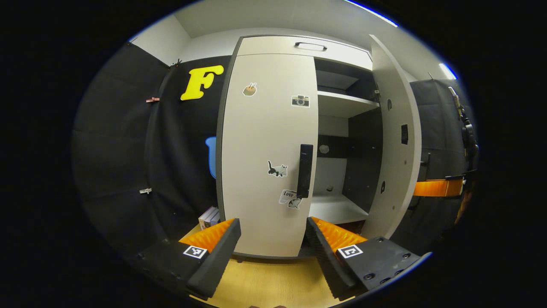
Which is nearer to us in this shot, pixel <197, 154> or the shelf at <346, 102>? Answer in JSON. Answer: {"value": "shelf at <346, 102>"}
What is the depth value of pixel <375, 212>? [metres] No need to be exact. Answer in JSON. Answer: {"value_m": 0.32}
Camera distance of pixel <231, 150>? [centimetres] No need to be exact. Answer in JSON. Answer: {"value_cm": 35}
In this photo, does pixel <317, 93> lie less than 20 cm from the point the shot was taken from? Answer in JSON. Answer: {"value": false}
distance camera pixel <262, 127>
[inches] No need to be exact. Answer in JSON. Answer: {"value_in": 13}
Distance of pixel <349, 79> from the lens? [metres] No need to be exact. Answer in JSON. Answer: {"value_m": 0.42}
